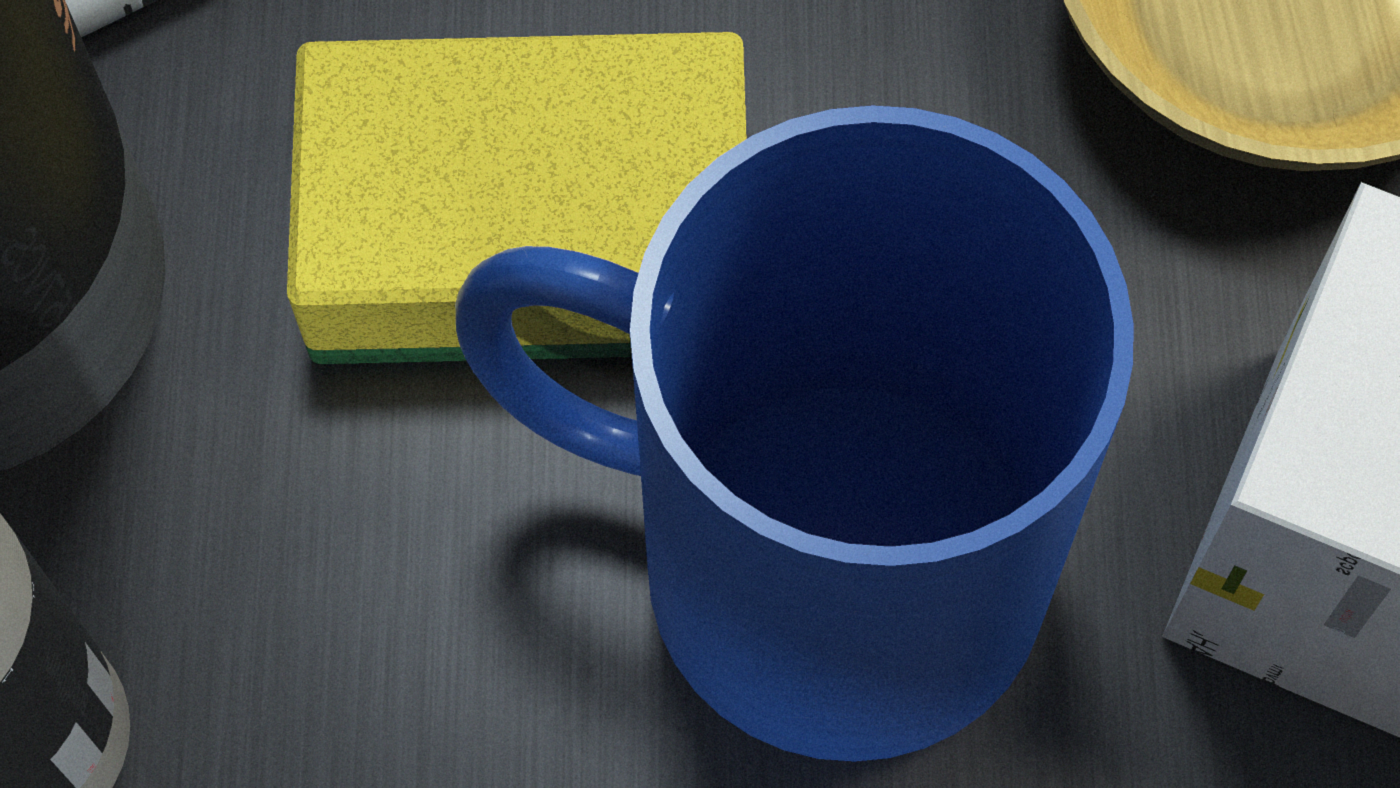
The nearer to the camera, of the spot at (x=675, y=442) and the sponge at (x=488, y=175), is the spot at (x=675, y=442).
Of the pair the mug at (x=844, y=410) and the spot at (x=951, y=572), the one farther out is the mug at (x=844, y=410).
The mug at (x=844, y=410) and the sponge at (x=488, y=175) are 0.08 metres apart.
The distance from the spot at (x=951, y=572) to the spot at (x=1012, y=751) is 0.11 metres.
